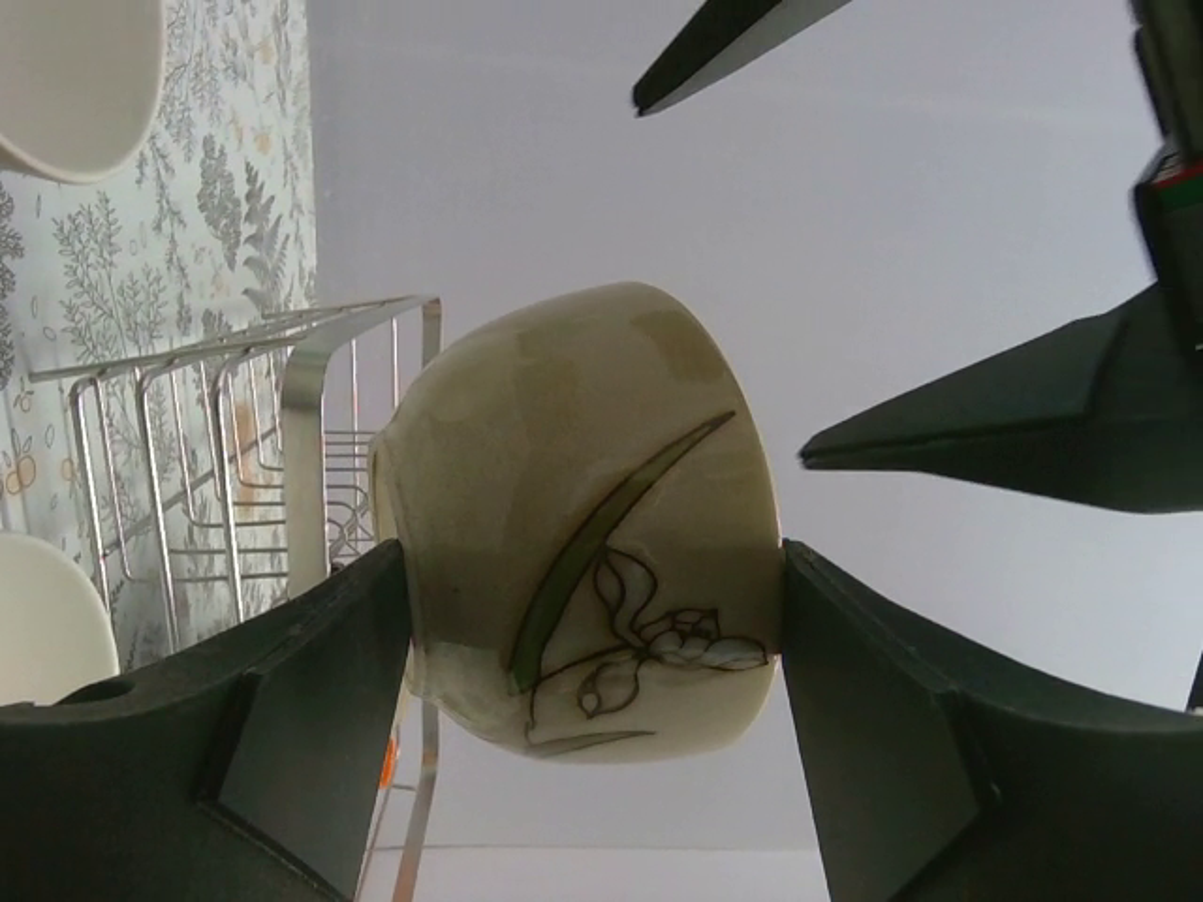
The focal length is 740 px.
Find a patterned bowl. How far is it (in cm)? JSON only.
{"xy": [574, 487], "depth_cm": 13.0}
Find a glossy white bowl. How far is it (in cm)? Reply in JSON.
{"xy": [81, 61], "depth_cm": 21.4}
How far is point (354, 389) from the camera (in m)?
0.658
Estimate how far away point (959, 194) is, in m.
0.669
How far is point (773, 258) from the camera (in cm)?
67.3
